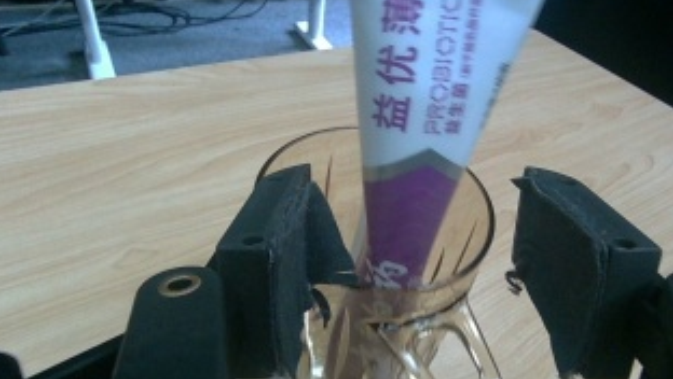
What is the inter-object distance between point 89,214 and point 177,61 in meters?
1.449

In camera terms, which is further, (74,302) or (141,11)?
(141,11)

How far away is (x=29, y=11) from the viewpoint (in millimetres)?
1732

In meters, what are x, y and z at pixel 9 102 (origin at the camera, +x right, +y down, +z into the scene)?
(-0.226, -0.061, 0.342)

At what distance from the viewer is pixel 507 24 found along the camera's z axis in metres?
0.089

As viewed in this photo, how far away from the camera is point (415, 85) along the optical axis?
7.9 centimetres

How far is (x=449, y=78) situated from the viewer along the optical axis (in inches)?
3.10

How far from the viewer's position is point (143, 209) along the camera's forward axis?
10.80 inches

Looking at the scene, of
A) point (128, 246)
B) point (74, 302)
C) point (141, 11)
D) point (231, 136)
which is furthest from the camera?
point (141, 11)

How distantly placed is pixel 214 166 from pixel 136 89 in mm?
113

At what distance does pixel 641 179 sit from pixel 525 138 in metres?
0.092

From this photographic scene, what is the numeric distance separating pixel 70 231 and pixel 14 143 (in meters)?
0.094

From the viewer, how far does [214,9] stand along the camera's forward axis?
1.936 meters

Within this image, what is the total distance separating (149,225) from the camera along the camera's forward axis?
267 mm

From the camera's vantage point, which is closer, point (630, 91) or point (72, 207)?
point (72, 207)

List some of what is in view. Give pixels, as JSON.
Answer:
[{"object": "clear amber glass cup", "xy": [391, 360]}]

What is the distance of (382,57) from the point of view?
78 mm

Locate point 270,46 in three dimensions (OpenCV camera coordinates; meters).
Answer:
(-0.237, -0.525, 1.738)
